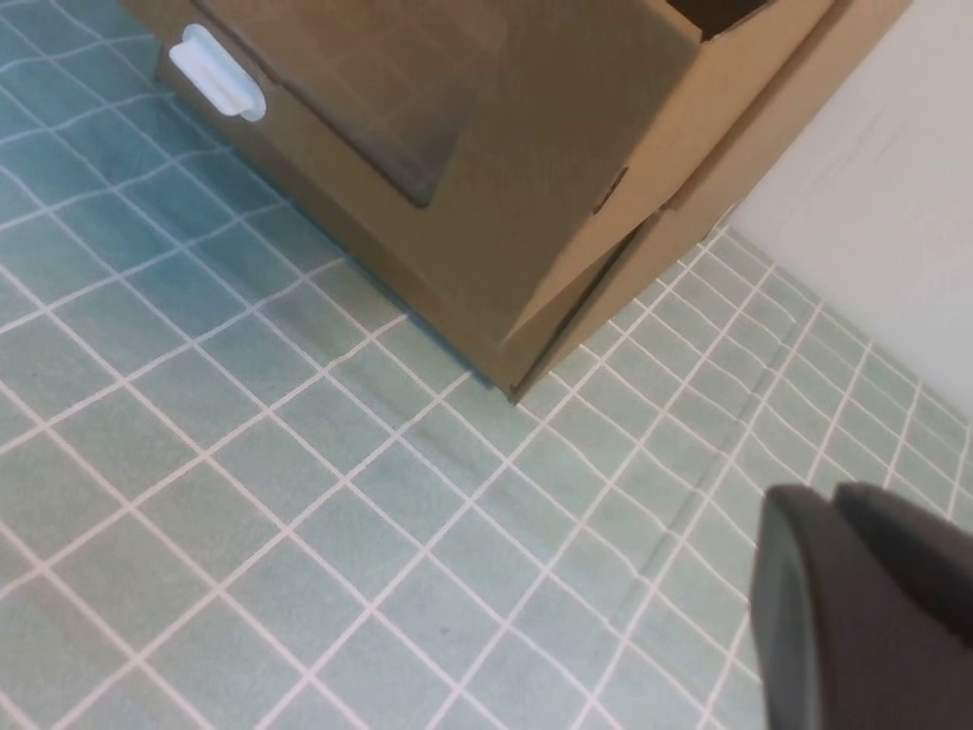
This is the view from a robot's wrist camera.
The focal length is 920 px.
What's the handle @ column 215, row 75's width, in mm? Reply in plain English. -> The handle @ column 215, row 75 measures 16 mm across.
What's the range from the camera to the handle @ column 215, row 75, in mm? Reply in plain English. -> The z-distance from the camera to the handle @ column 215, row 75 is 300 mm.
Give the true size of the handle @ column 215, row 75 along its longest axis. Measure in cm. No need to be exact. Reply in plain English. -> A ruler laid along the handle @ column 215, row 75 would read about 4 cm.
